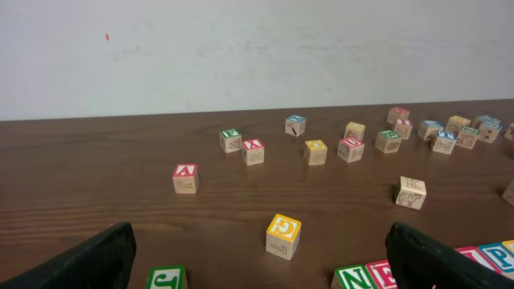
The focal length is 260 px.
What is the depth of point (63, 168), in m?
0.416
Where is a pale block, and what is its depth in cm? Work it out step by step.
Location: (252, 152)
Opposite edges: (253, 140), (253, 164)
Size in the image = 164 - 140 = 24 px
True size ≈ 4.1 cm
Depth = focal length · true size / size in the image = 260 · 4.1 / 24 = 44.4 cm
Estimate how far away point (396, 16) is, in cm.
56.6
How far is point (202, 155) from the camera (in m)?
0.454
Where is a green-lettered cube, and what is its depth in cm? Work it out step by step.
Location: (166, 277)
Opposite edges: (148, 276), (185, 276)
Size in the image = 185 - 148 = 37 px
True size ≈ 3.2 cm
Depth = focal length · true size / size in the image = 260 · 3.2 / 37 = 22.5 cm
